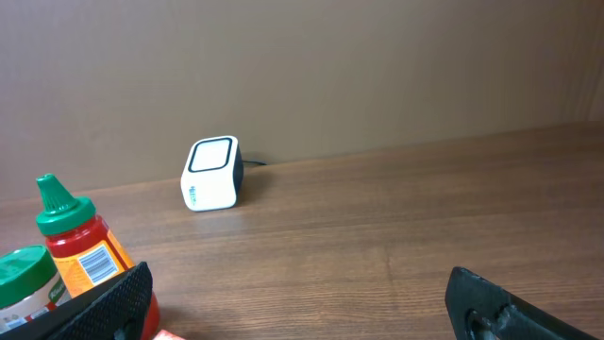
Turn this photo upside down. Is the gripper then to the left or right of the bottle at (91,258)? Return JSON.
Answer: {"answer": "left"}
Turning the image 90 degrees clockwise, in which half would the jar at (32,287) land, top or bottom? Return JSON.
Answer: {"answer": "top"}
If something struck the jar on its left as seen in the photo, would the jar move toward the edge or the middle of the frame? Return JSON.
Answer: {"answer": "the middle"}
